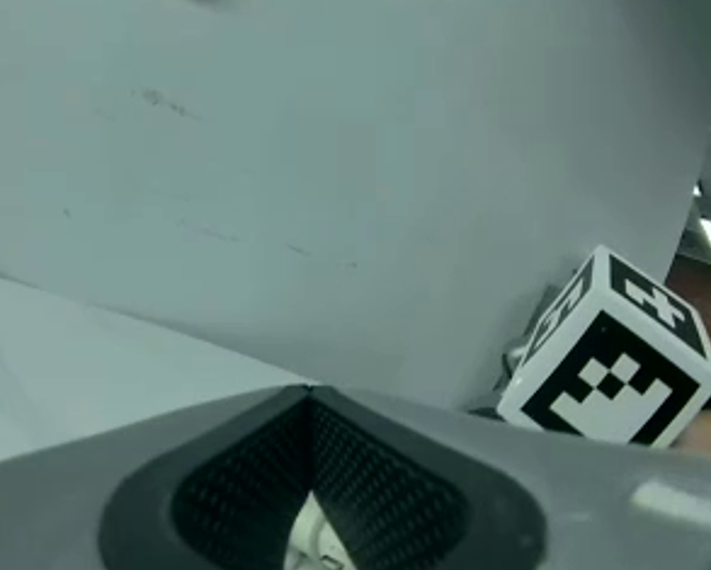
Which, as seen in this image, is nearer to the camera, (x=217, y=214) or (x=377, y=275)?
(x=217, y=214)

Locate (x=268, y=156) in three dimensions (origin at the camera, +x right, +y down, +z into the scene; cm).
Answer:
(-11.9, -17.5, 46.9)

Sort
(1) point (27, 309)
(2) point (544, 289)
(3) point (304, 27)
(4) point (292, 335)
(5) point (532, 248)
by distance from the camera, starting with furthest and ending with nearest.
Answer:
(2) point (544, 289) > (5) point (532, 248) > (4) point (292, 335) > (3) point (304, 27) > (1) point (27, 309)

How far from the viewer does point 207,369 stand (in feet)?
1.55

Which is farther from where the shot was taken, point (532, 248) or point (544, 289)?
point (544, 289)

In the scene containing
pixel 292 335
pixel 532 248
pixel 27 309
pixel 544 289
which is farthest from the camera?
pixel 544 289

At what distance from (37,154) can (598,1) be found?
1.17 m

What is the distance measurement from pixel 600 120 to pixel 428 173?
56.6 centimetres

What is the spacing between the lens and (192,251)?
47.9 cm

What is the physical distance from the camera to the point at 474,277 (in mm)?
757

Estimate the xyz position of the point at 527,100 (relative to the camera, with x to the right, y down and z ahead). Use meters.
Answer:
(0.356, -0.350, 0.647)

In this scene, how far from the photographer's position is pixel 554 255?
874 millimetres

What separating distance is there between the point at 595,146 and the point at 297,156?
77.5 centimetres

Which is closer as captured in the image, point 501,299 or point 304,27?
point 304,27

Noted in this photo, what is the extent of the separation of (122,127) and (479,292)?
2.367 ft

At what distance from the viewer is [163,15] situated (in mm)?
330

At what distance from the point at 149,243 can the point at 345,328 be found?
0.36 meters

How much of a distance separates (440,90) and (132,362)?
23.91 inches

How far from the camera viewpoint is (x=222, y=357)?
0.51m

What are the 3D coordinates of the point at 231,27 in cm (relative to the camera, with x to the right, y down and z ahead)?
(-15.4, -32.5, 37.3)

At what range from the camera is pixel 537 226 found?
798 millimetres

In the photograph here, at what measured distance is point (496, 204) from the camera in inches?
27.87

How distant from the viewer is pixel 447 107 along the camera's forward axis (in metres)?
0.57
